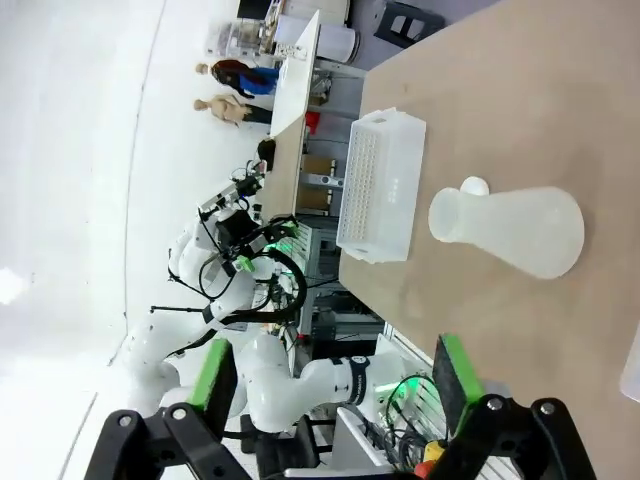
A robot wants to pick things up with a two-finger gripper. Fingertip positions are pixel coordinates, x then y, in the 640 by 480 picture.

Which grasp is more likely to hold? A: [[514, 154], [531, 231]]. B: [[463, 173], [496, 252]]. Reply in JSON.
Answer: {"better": "B", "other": "misses"}

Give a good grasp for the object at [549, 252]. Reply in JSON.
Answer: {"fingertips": [[466, 184], [479, 253]]}

